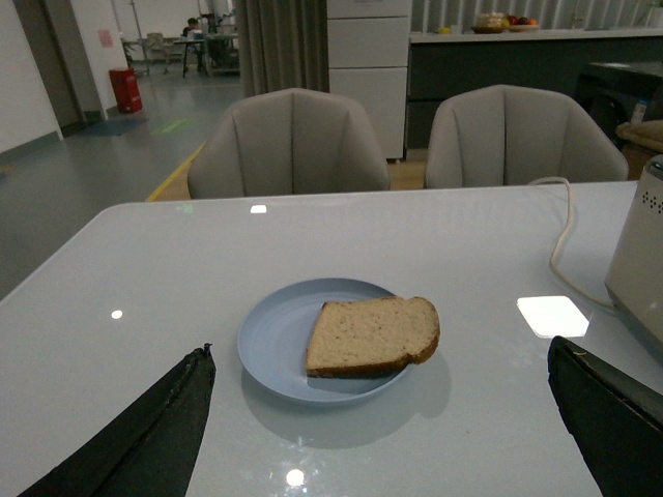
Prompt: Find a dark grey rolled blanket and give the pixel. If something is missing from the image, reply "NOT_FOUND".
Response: NOT_FOUND

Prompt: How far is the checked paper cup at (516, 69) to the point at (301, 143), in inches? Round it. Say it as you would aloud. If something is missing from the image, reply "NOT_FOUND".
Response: NOT_FOUND

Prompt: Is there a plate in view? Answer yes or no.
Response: Yes.

